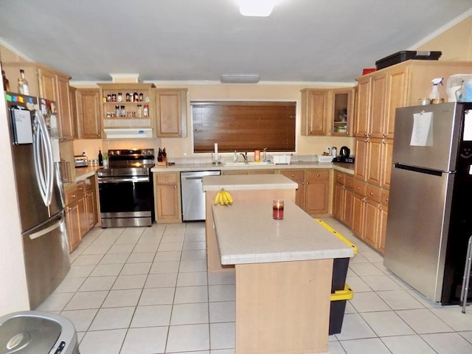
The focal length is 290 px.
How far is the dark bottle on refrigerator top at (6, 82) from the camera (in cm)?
244.3
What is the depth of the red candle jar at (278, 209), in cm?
203.1
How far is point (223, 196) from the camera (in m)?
2.445
